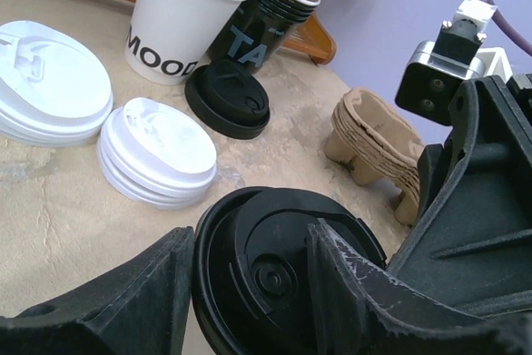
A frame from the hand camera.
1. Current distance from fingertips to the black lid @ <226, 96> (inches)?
It's 9.3 inches.
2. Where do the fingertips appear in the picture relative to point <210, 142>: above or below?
In the picture, the fingertips are below point <210, 142>.
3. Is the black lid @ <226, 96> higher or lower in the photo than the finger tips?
The black lid @ <226, 96> is higher in the photo.
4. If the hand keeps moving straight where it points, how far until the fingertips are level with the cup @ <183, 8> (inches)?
I'd say 8.5 inches.
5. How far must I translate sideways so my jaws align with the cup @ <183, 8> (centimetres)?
6.2 centimetres to the left, more or less.
